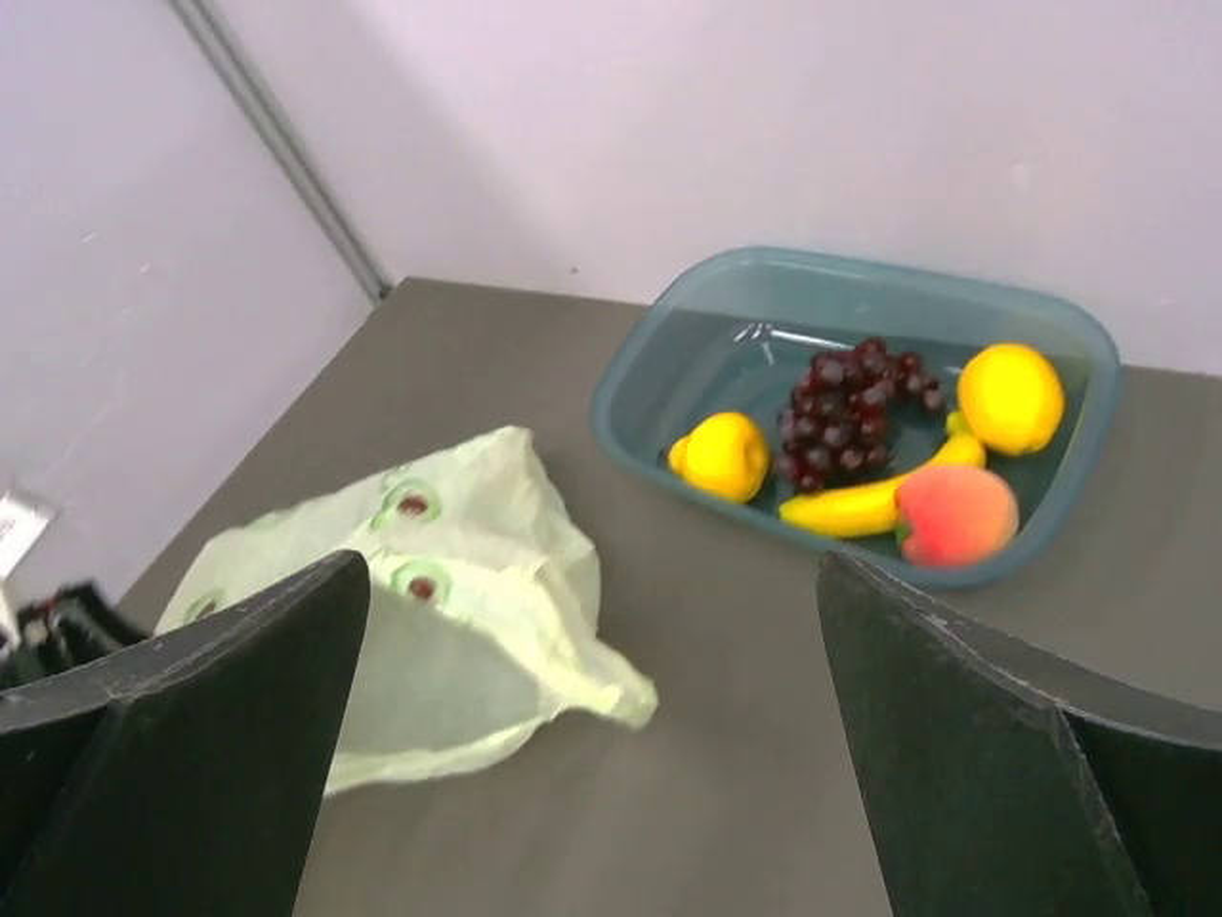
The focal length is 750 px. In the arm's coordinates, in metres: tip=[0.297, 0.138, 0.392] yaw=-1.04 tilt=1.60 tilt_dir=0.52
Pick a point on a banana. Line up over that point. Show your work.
Banana: pixel (860, 505)
Spot straight below the gripper: below the picture
Error right in the picture ≈ 0.097 m
Error up in the picture ≈ 0.256 m
Picture right, in the arm's axes = (cos(yaw), sin(yaw)) = (cos(-1.04), sin(-1.04)) = (0.506, -0.862)
Picture up, in the arm's axes = (-sin(yaw), cos(yaw)) = (0.862, 0.506)
Move = error right × picture right + error up × picture up = 0.097 × (0.506, -0.862) + 0.256 × (0.862, 0.506) = (0.270, 0.046) m
Goal = tip + move = (0.297, 0.138) + (0.270, 0.046) = (0.567, 0.184) m
Distance to move = √(0.270² + 0.046²) = 0.274 m
Already lined up (within 0.02 m)? 0.274 ≥ 0.02, so no
